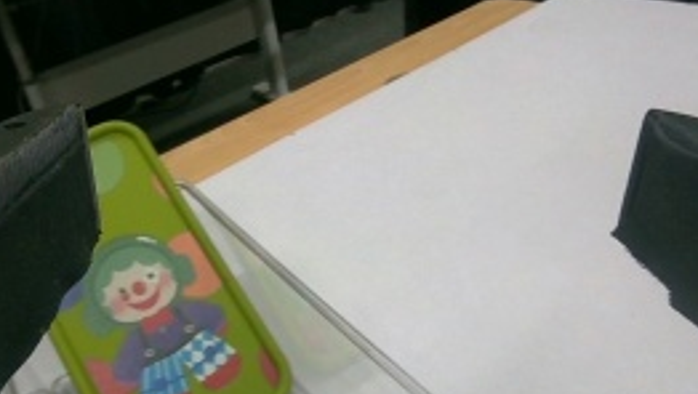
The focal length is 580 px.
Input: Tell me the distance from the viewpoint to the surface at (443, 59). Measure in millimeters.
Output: Roughly 540mm from the viewpoint.
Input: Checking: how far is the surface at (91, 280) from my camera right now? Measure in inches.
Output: About 9.4in.
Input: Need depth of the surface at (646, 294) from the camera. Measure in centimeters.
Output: Close to 28.4cm.
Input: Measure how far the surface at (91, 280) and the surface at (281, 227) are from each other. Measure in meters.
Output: 0.138m or so.
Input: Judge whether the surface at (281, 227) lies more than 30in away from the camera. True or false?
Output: False.
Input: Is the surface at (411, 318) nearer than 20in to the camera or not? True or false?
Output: True.
